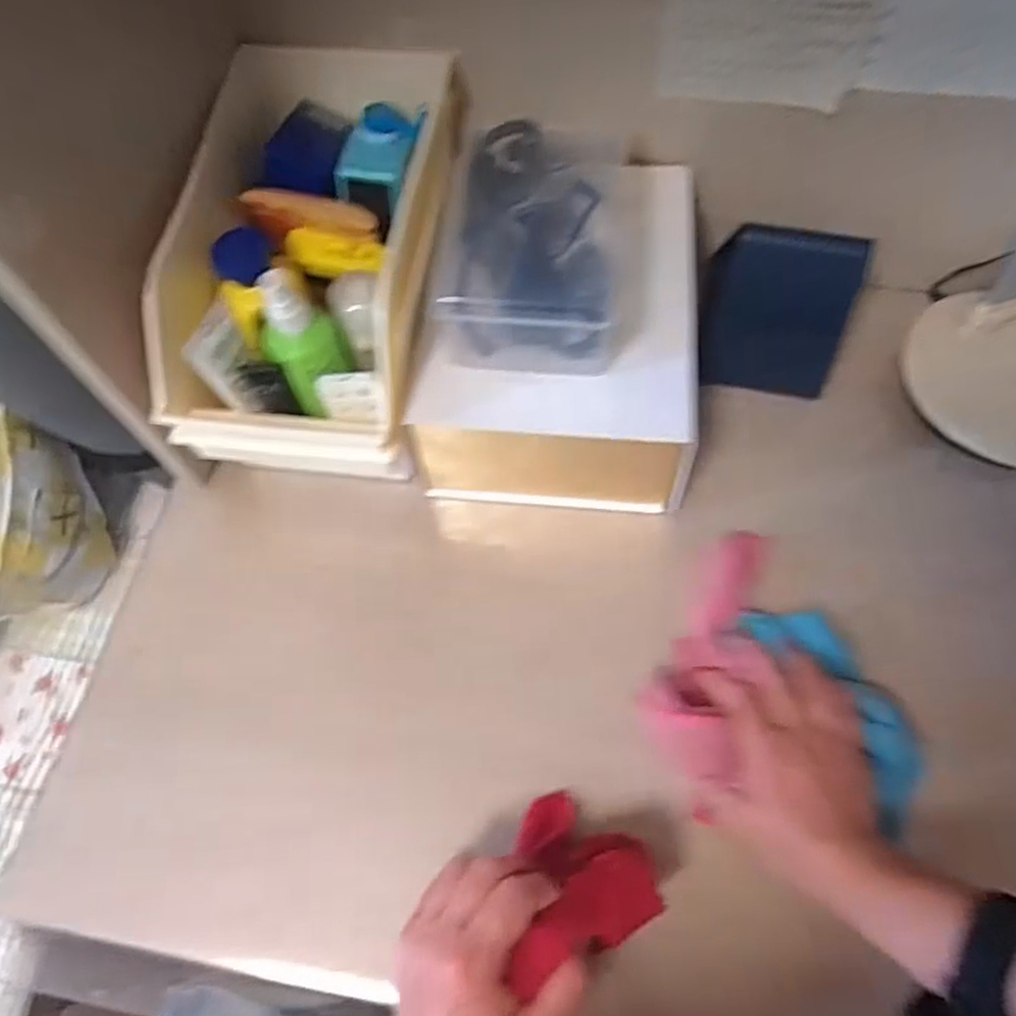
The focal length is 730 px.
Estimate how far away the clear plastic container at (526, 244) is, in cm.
49.0
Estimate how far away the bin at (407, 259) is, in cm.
51.3
